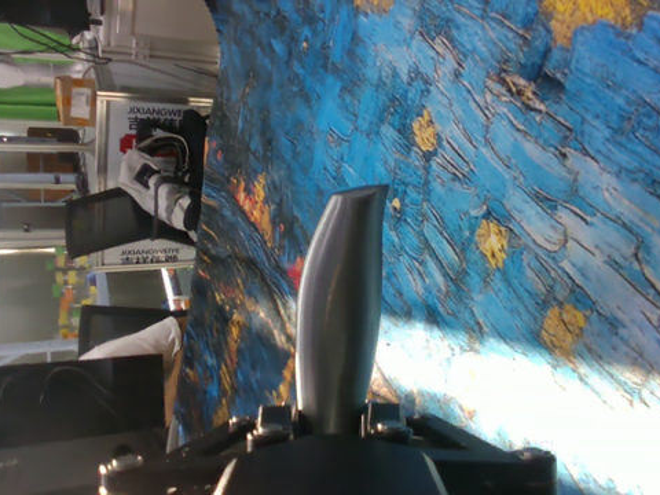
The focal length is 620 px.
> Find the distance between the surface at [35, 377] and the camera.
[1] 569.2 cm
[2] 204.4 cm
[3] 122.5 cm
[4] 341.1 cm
3
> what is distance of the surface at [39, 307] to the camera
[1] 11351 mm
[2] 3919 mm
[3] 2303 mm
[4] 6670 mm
2
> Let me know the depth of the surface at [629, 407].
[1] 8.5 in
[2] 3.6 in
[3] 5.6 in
1
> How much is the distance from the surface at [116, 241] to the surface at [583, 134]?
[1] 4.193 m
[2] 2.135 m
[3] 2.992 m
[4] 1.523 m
3
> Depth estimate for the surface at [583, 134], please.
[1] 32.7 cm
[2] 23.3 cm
2
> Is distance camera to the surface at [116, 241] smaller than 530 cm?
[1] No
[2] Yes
2
